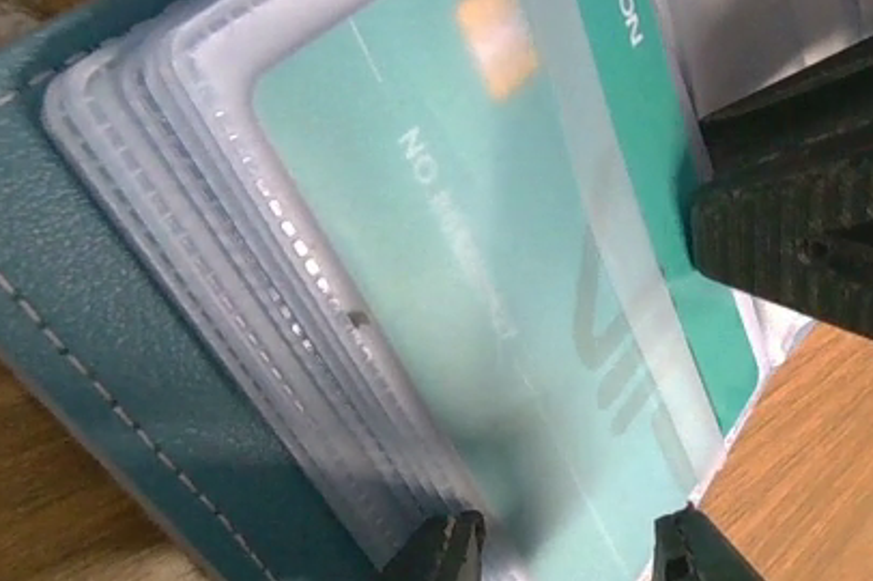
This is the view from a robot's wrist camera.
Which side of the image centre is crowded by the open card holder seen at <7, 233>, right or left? Left
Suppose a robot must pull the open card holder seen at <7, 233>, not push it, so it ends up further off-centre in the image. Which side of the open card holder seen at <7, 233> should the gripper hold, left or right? Left
